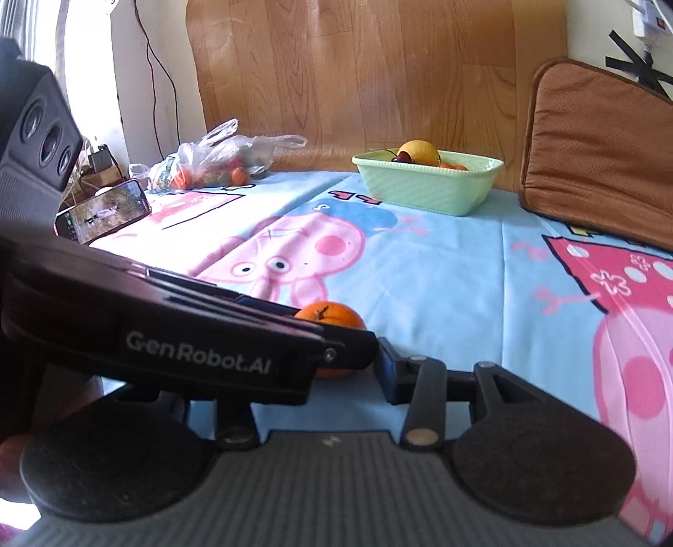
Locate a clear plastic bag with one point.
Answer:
(219, 162)

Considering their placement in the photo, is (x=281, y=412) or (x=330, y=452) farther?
(x=281, y=412)

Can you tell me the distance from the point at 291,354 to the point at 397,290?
0.152m

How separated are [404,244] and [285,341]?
8.54 inches

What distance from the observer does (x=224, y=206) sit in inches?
16.17

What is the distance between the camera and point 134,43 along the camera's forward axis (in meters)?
0.529

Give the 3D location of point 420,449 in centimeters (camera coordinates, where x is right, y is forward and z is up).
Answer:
(1.8, 5.4, -3.6)

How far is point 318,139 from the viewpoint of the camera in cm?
57.8

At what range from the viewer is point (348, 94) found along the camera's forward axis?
1.626ft

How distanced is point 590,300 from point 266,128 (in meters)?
0.645

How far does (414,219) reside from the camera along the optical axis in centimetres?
32.3

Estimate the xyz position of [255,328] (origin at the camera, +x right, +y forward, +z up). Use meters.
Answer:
(-0.017, 0.069, -0.013)

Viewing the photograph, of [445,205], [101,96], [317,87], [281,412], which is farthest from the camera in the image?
[101,96]

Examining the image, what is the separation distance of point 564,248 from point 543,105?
0.870 ft

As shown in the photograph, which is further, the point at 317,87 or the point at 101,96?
the point at 101,96

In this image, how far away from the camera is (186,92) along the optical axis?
2.135ft

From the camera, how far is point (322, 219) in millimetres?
333

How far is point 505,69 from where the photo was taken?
35.0 centimetres

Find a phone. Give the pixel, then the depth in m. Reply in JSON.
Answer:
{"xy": [102, 212], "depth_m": 0.385}
